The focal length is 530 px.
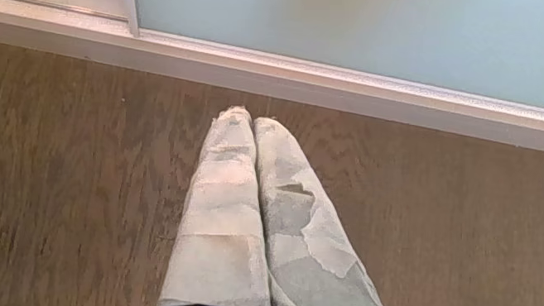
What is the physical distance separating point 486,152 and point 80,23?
1.923 ft

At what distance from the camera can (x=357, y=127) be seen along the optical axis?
0.772 metres

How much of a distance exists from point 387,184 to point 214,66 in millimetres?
285

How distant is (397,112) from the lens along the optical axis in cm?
76.0

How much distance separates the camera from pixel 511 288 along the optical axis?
76.8cm

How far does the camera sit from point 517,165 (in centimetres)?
81.0

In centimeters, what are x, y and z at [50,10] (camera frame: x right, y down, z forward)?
(-28.3, -18.3, 65.4)

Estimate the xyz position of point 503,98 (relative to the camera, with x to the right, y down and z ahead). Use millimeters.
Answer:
(281, -66, 702)

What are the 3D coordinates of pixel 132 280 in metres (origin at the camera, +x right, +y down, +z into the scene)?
(-0.176, 0.160, 0.648)

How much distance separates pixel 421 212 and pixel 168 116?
1.210 ft

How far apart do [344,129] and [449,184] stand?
0.539 feet

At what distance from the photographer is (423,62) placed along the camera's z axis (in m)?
0.641

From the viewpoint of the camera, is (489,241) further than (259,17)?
Yes

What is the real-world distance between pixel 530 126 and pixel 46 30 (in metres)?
0.647

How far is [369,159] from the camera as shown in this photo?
0.763 m

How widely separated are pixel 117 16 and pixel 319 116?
305 mm

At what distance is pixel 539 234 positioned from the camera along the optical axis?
79.5 centimetres

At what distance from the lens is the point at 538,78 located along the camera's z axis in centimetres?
64.4

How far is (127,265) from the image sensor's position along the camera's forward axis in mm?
653
